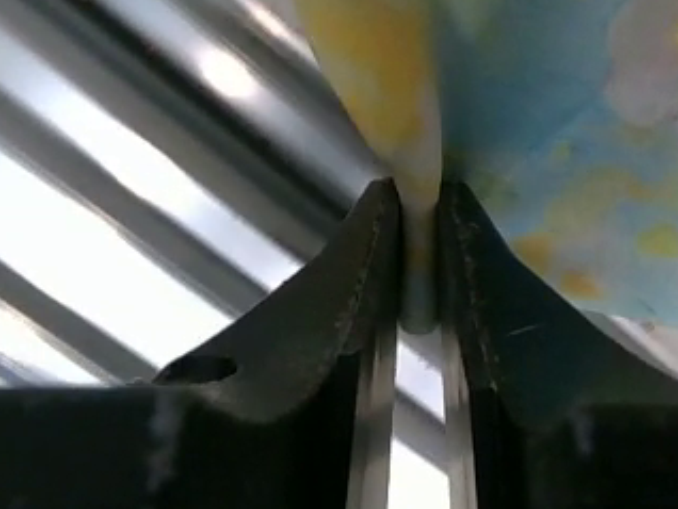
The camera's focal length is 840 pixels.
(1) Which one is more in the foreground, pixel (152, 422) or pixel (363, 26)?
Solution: pixel (152, 422)
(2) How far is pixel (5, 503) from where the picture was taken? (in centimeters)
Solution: 3.3
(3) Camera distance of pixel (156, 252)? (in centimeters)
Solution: 17.1
